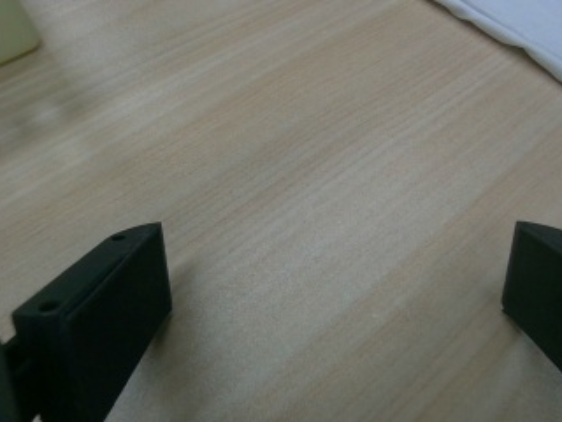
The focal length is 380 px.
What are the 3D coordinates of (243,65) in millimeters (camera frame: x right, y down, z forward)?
(-14, -56, 149)

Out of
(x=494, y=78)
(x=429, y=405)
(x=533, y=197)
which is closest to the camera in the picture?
(x=429, y=405)

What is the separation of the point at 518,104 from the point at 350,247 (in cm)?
8.7

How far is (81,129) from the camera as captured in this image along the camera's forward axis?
0.14 m

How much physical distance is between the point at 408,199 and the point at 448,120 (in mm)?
38

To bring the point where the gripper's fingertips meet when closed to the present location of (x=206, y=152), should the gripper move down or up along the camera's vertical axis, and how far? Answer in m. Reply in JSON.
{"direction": "up", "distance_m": 0.027}

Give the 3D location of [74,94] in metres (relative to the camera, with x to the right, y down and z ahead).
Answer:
(-0.076, -0.043, 0.145)

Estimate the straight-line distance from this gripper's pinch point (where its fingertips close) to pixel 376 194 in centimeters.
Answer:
2.0

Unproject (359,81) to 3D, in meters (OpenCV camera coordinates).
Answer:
(0.030, -0.049, 0.143)

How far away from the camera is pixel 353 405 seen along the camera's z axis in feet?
0.30

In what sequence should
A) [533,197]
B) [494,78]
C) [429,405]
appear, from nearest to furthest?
[429,405] < [533,197] < [494,78]

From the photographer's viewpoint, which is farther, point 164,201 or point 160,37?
point 160,37

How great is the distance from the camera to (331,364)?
9.7 centimetres

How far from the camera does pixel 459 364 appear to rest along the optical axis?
3.72 inches

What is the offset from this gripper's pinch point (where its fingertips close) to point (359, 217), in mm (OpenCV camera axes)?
(7, -6, 3)

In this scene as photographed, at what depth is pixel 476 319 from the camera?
100mm

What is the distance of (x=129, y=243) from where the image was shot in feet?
0.26

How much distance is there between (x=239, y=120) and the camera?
0.14 m

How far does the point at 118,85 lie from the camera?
0.15 meters

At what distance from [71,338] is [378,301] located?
74 mm

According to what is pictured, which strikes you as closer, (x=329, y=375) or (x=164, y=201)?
(x=329, y=375)

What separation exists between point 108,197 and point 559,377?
137mm

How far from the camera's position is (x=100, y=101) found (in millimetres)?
143

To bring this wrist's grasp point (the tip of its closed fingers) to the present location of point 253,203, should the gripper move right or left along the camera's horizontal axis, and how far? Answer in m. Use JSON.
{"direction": "left", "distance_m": 0.025}

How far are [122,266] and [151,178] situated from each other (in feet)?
0.20

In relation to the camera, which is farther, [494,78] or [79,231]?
[494,78]

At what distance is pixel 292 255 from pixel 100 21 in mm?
133
